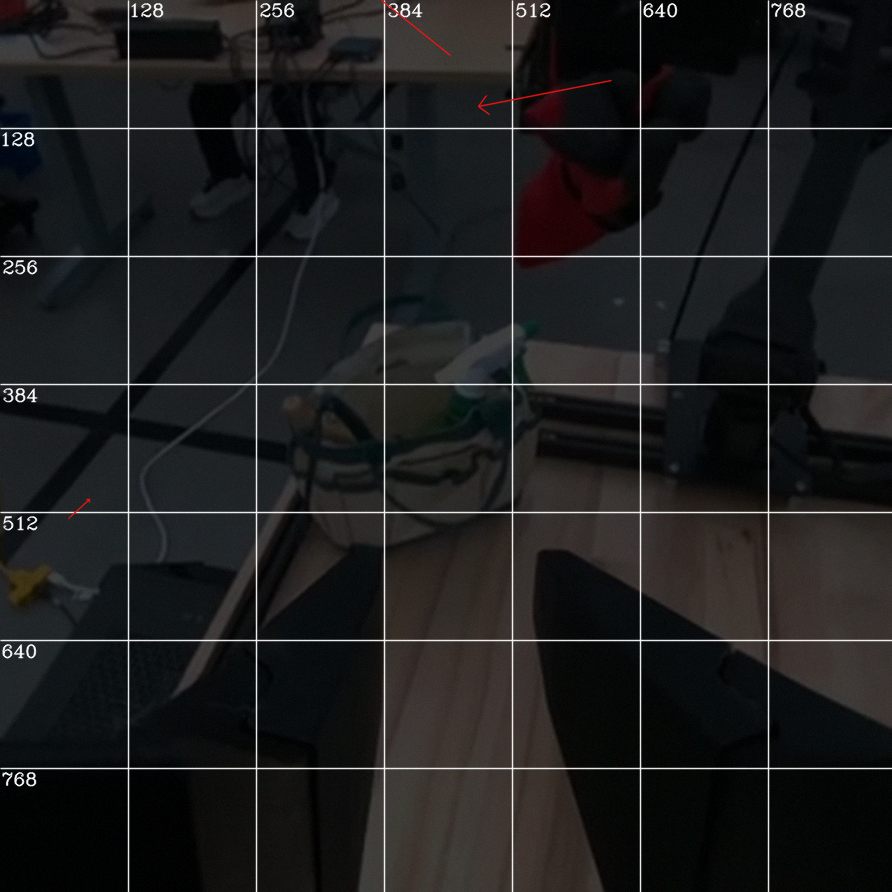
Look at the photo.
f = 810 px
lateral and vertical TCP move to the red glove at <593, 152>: 0.082 m right, then 0.060 m up.
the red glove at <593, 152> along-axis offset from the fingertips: 0.295 m.
